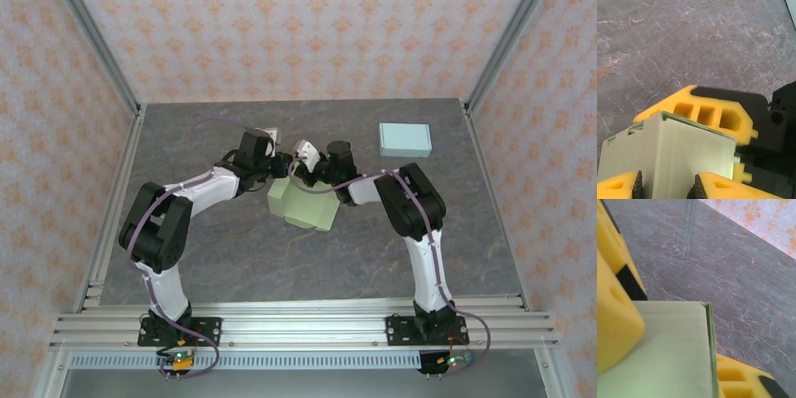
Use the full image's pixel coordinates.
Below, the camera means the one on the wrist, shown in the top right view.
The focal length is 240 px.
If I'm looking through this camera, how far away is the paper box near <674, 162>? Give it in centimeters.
9.3 centimeters.

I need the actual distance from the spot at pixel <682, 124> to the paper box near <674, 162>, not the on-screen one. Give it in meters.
0.015 meters.

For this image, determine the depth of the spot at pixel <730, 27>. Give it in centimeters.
28.8 centimeters.

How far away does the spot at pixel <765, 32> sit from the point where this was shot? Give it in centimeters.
32.1 centimeters.

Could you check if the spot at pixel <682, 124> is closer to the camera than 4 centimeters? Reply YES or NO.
NO.

